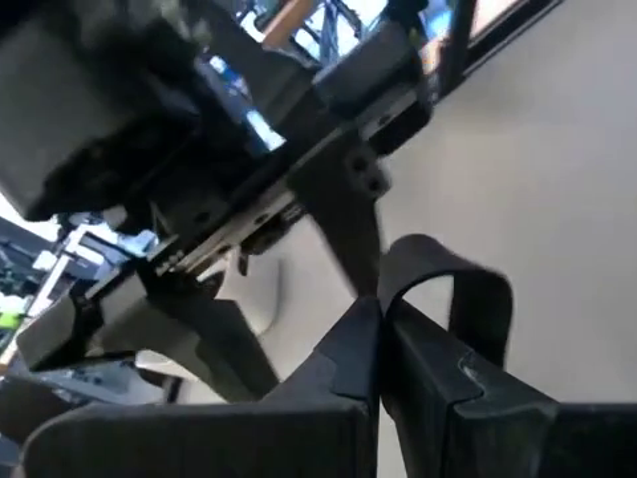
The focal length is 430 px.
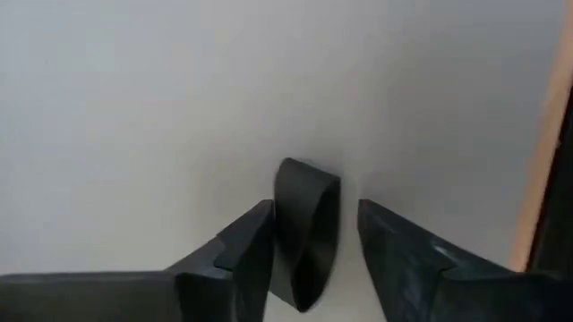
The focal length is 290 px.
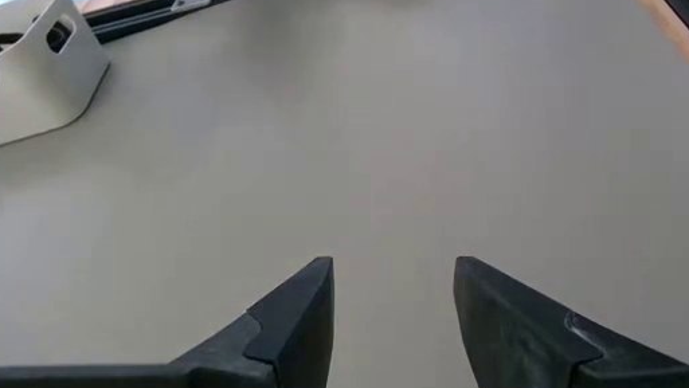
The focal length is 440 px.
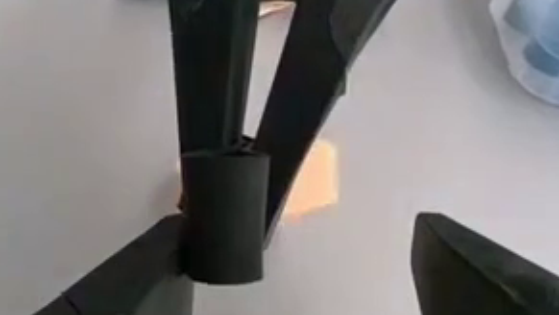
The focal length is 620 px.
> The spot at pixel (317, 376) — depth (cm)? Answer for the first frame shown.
The spot at pixel (317, 376) has a depth from the camera of 6.6 cm.
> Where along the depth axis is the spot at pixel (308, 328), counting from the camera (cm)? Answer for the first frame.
The camera sees the spot at pixel (308, 328) at a depth of 45.4 cm.
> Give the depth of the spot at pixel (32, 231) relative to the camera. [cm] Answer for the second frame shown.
From where the picture was taken, the spot at pixel (32, 231) is about 13.6 cm away.
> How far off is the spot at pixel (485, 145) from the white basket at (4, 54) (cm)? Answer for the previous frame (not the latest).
The distance from the white basket at (4, 54) to the spot at pixel (485, 145) is 38.7 cm.
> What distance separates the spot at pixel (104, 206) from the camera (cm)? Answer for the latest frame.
The spot at pixel (104, 206) lies at roughly 23.7 cm from the camera.
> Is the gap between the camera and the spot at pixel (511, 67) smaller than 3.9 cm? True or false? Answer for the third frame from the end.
false
